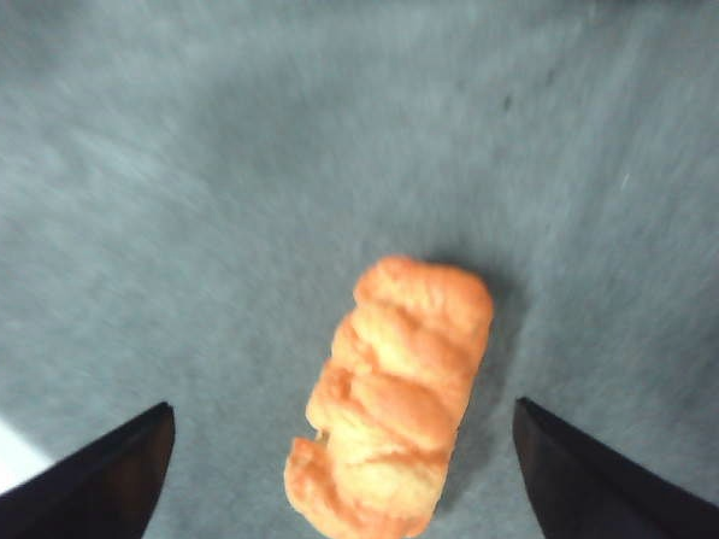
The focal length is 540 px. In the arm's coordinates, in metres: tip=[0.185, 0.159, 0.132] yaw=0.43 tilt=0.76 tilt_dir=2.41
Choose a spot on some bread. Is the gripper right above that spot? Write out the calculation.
Bread: at (390, 394)
Where the gripper would land: (418, 436)
Offset right in the picture: about -0.009 m
Offset up in the picture: about 0.014 m
Picture right, in the arm's axes = (cos(yaw), sin(yaw)) = (cos(0.43), sin(0.43)) = (0.909, 0.417)
Picture up, in the arm's axes = (-sin(yaw), cos(yaw)) = (-0.417, 0.909)
Move = offset right * picture right + offset up * picture up = -0.009 * (0.909, 0.417) + 0.014 * (-0.417, 0.909) = (-0.014, 0.009) m
Goal = tip + move = (0.185, 0.159) + (-0.014, 0.009) = (0.171, 0.168) m
Distance to move = sqrt((-0.014)^2 + 0.009^2) = 0.017 m
Lined up (within 0.02 m)? 0.017 < 0.02, so yes
